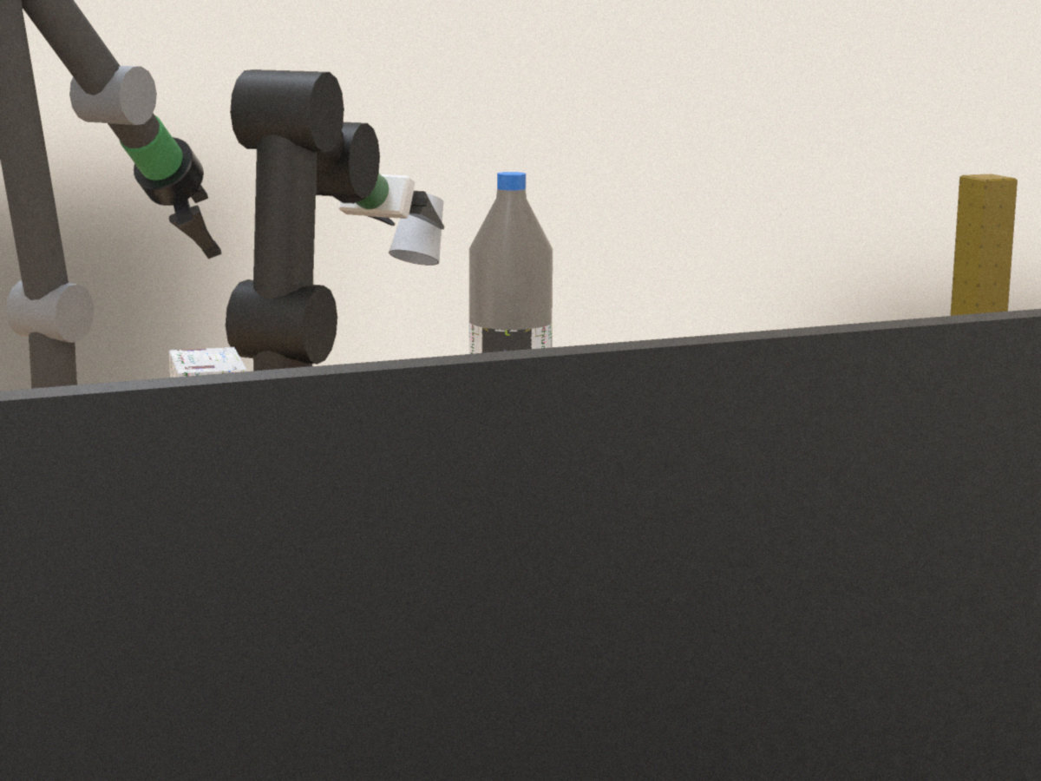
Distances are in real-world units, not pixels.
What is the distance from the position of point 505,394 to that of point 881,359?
231mm

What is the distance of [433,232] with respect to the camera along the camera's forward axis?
2443mm

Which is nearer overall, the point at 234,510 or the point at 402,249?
the point at 234,510

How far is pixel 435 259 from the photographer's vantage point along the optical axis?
2.44 m

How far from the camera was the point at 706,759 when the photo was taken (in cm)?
101.9

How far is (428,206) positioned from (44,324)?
24.51 inches

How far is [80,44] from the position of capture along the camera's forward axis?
1.88m

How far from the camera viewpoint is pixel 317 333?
2.08m

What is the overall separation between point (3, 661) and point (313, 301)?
4.053 ft

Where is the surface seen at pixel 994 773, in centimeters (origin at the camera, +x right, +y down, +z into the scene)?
(29.7, 24.0, 110.7)

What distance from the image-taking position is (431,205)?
2.37 m

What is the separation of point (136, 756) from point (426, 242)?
159.8 cm

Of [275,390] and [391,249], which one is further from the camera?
[391,249]

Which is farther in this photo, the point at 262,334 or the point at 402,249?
the point at 402,249

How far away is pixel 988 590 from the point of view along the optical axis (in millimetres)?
1072

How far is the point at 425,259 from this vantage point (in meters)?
2.49

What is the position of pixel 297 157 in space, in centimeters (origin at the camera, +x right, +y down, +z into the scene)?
(-25.8, -27.0, 204.2)

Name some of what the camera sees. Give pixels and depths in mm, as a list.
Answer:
- cup (418,239): 2430 mm
